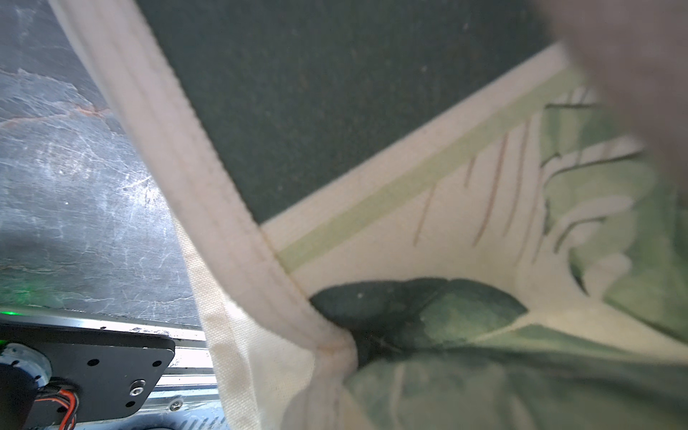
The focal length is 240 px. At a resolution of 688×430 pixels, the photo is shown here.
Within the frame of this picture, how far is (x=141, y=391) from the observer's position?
194 mm

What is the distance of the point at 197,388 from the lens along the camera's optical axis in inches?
9.39

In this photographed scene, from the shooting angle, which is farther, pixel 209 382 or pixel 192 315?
pixel 209 382

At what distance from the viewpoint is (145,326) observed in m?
0.190

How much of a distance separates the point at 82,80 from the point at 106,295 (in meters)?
0.130

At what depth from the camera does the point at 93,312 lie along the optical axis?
0.167m

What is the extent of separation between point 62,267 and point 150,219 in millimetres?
54

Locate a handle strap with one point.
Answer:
(209, 193)

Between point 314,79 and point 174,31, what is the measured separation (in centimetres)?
3.3

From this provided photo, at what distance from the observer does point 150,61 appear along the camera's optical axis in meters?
0.060

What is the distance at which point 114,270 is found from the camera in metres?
0.164

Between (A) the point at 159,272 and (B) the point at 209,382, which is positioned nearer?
(A) the point at 159,272

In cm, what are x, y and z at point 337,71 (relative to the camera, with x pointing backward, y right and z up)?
(-5.3, -0.1, 2.9)

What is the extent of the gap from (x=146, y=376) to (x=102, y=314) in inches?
2.49

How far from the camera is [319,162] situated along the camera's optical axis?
0.187 feet

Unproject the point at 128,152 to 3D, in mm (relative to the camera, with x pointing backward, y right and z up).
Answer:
(-144, -128, 31)

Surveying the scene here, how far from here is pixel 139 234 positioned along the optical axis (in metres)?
0.163

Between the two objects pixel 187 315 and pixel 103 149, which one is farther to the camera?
pixel 187 315
